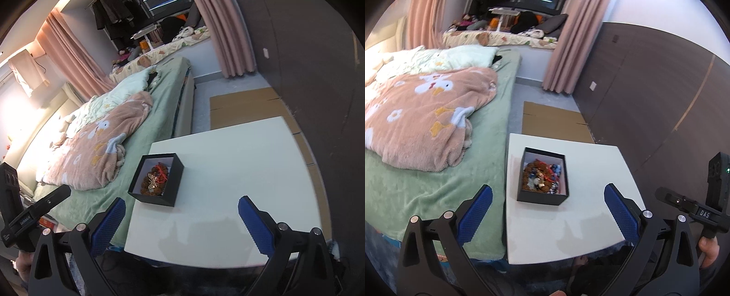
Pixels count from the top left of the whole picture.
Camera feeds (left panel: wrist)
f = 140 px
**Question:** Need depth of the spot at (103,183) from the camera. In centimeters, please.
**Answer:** 45.2 centimeters

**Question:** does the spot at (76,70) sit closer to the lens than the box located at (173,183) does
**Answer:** No

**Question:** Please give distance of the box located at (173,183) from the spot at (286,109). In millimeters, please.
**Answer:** 1106 millimeters

